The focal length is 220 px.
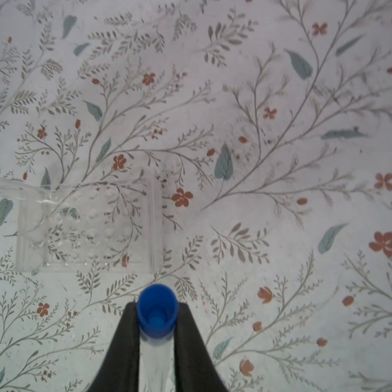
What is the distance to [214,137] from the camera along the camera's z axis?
21.8cm

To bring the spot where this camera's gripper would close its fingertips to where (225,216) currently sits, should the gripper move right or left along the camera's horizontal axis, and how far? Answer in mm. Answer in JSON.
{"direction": "right", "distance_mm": 42}

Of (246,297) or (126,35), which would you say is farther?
(126,35)

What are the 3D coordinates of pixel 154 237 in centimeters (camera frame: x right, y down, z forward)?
(-4.1, 3.7, 20.8)

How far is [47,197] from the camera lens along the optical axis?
21.8 centimetres

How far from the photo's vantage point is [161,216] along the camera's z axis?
210 millimetres

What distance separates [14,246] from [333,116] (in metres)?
0.341

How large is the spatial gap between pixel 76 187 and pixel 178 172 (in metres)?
0.111

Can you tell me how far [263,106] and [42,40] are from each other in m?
0.278

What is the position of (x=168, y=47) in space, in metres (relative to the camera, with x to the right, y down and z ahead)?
(-0.031, -0.151, 0.232)

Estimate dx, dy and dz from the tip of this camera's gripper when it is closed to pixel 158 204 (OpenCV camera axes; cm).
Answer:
(-2.0, -4.0, 11.8)

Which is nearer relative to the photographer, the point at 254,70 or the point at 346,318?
the point at 346,318

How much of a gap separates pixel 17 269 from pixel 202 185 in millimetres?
216

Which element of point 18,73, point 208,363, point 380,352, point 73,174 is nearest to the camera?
point 208,363

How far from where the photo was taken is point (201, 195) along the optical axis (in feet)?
0.694

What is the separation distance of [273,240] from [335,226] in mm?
49

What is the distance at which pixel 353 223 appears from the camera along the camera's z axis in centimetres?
20.4

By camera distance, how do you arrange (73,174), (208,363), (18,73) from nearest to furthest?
(208,363) < (73,174) < (18,73)

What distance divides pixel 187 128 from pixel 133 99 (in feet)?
0.220

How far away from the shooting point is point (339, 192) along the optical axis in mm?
208

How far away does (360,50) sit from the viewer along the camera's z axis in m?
0.221

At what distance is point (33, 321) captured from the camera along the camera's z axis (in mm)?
204

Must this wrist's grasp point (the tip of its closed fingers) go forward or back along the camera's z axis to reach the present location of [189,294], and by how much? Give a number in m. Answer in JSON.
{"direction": "forward", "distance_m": 0.107}

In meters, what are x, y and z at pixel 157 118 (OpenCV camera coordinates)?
(-0.041, -0.075, 0.223)

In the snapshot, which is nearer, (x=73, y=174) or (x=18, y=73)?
(x=73, y=174)

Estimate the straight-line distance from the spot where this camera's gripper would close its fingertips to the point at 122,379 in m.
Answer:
0.038

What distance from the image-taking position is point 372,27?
223 mm
